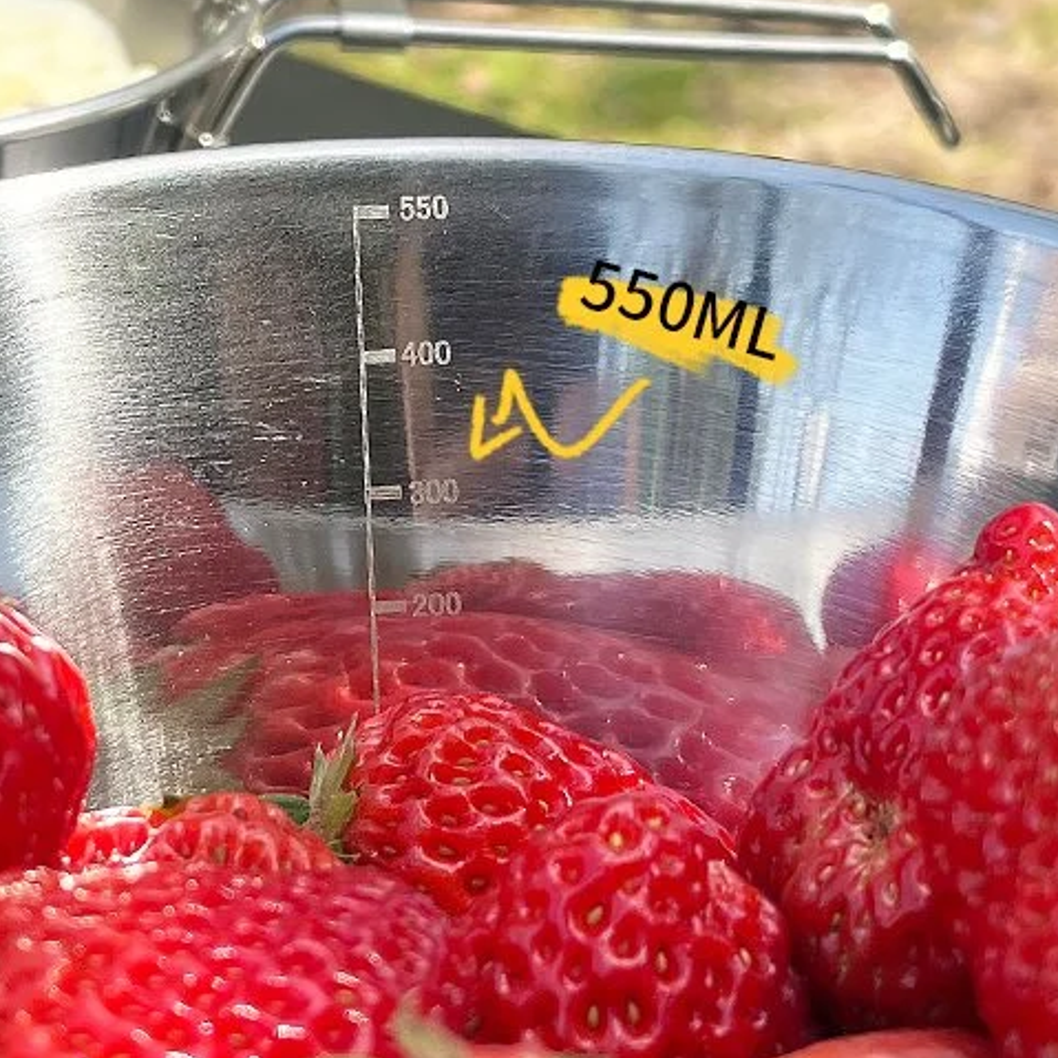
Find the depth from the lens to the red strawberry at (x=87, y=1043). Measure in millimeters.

285

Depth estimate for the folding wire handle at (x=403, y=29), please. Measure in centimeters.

41.5

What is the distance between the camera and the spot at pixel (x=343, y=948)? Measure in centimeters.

30.1

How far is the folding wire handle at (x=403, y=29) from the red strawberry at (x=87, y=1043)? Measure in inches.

6.6

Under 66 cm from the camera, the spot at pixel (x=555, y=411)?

Yes

